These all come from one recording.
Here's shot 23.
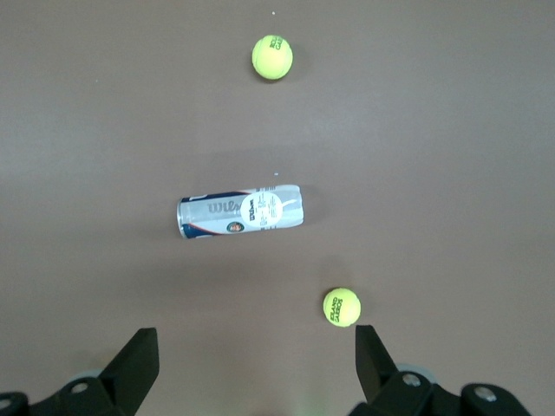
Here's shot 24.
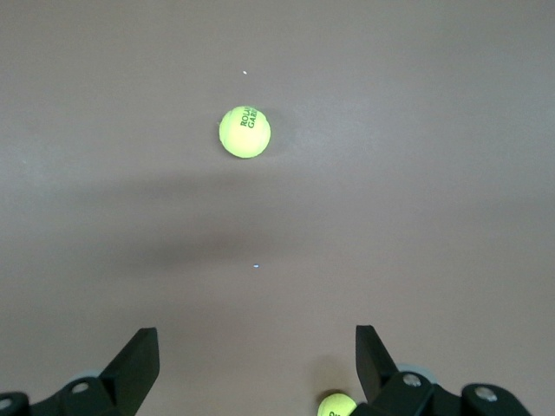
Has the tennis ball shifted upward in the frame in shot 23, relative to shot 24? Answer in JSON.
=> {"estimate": "yes"}
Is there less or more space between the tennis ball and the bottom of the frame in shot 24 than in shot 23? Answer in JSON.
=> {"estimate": "less"}
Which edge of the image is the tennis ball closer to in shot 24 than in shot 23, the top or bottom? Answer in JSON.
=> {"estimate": "bottom"}
